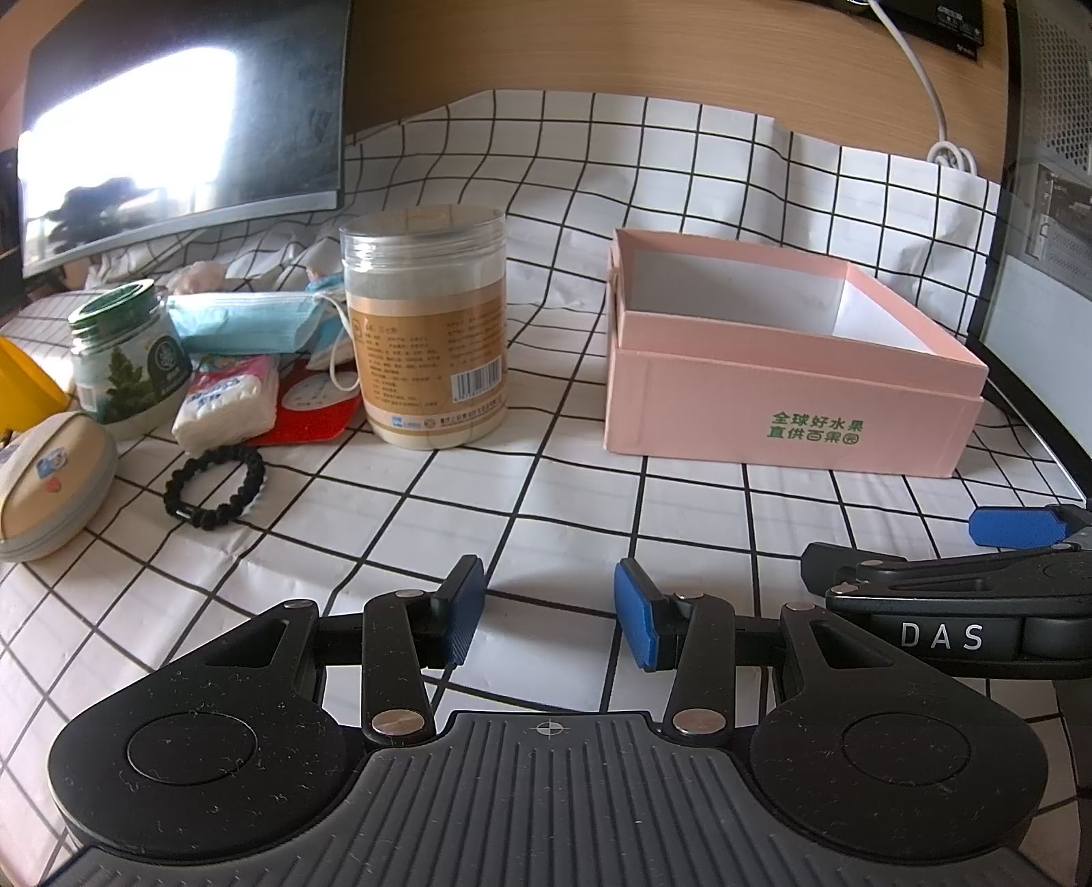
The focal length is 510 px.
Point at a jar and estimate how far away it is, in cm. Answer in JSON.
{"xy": [427, 327], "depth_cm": 18.2}
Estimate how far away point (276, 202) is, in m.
0.32
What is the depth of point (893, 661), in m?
0.06
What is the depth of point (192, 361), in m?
0.25
